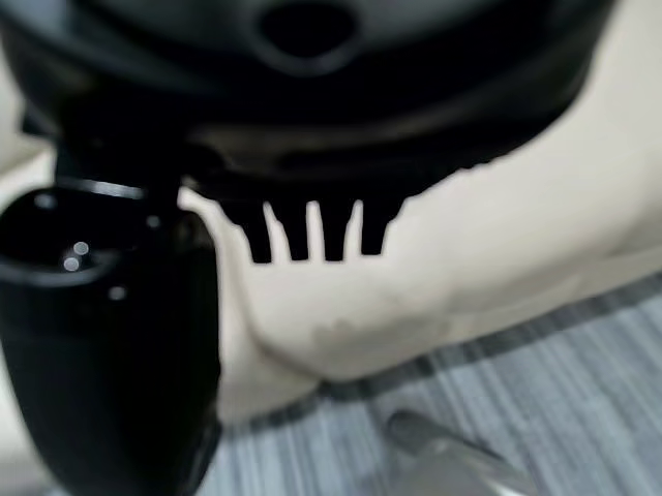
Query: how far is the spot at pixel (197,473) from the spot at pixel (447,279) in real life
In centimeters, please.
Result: About 25 cm, straight-line.
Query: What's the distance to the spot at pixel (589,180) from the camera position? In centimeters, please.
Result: I'd say 26 cm.
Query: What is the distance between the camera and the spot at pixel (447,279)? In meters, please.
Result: Close to 0.29 m.
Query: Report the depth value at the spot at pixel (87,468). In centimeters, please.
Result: 8 cm, roughly.
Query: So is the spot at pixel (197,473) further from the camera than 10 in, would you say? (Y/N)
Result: N
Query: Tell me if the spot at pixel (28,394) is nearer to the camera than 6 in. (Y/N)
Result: Y
